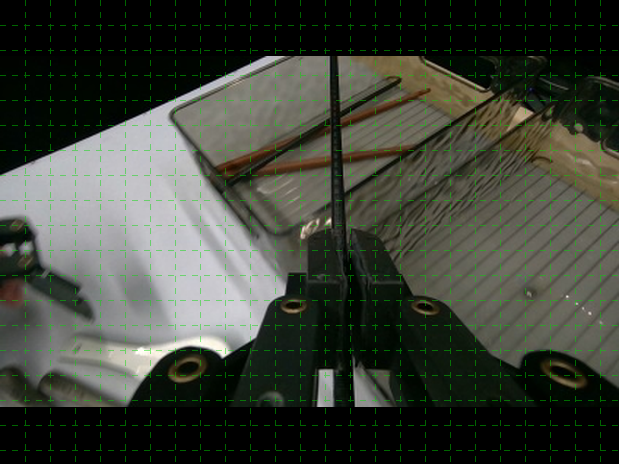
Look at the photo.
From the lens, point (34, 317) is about 243 mm away.
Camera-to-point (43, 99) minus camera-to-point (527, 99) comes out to 90 mm.
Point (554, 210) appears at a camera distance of 255 mm.
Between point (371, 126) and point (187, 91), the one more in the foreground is point (371, 126).
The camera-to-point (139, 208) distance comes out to 296 mm.
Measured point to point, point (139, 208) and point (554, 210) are 359 mm apart.
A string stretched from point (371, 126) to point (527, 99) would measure 135 mm.
